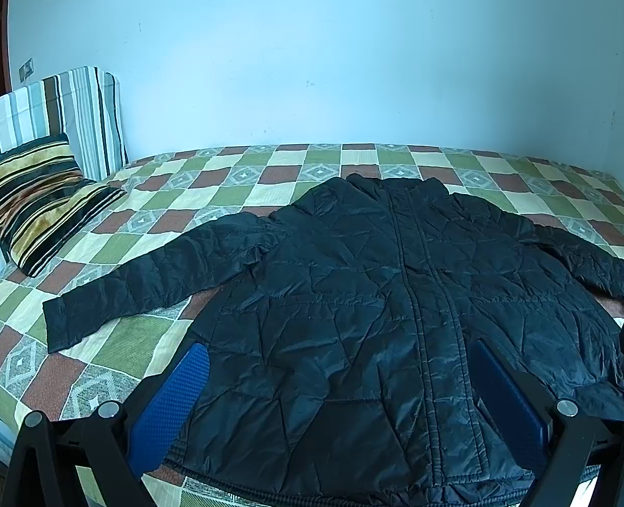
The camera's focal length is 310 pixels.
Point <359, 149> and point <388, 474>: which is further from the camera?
point <359, 149>

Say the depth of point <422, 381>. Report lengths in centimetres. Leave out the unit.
26.3

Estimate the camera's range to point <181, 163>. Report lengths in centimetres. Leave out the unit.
93.5

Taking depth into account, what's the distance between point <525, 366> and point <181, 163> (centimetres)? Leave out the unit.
102.5

